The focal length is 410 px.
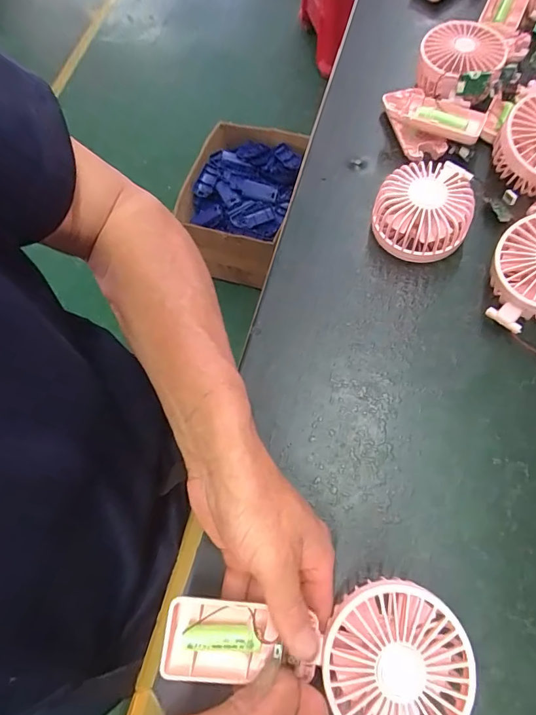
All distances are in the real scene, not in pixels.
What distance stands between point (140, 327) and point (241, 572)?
18.9cm

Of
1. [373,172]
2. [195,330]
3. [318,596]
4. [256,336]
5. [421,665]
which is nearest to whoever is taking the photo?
[421,665]

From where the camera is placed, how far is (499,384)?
32.1cm

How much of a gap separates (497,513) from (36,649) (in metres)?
0.320

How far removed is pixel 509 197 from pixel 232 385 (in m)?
0.320

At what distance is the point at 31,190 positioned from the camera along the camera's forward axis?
263 millimetres

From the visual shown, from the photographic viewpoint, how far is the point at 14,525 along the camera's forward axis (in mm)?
243

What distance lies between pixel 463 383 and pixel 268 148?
0.987m

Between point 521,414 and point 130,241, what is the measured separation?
1.078 ft

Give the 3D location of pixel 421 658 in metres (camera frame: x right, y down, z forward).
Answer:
(0.089, 0.175, 0.228)

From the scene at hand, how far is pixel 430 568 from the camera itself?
0.926ft

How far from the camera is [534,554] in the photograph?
0.903 feet

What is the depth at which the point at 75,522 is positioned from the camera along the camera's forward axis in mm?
281

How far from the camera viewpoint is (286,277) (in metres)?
0.392

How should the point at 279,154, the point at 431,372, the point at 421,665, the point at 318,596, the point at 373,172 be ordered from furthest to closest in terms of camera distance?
the point at 279,154 → the point at 373,172 → the point at 431,372 → the point at 318,596 → the point at 421,665

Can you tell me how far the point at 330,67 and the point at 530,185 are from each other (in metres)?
1.595

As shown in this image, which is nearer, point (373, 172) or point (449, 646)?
point (449, 646)

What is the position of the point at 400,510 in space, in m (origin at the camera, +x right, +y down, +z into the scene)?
(0.101, 0.116, 0.300)

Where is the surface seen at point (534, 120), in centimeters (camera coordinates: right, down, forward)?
(24.8, -21.9, 36.3)

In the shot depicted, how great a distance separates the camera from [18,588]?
0.829ft

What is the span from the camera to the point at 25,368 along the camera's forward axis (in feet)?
0.811

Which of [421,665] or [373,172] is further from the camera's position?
[373,172]

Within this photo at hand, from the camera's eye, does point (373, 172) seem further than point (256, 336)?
Yes
